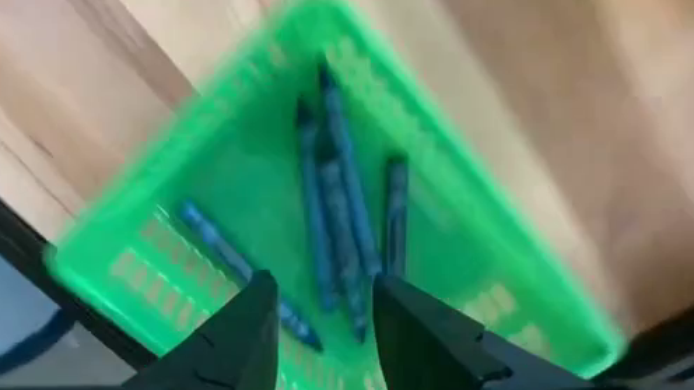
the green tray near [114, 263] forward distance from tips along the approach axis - 0.039 m
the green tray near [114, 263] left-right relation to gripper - Left
